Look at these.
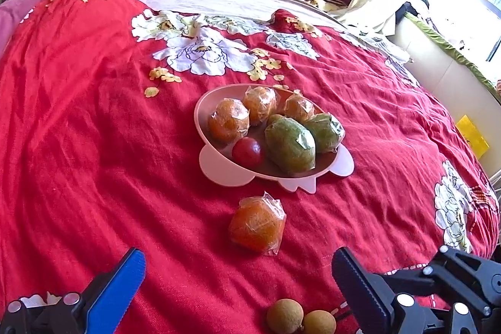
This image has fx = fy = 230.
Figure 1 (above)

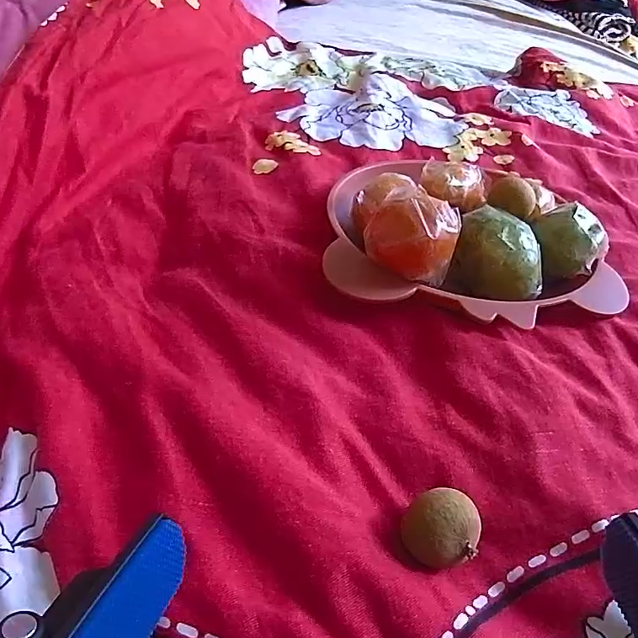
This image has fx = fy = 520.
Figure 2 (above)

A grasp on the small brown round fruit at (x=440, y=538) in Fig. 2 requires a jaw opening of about 28 mm.
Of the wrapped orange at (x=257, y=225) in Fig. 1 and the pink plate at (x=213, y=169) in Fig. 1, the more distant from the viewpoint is the pink plate.
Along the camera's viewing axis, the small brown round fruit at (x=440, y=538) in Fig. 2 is 162 mm out.
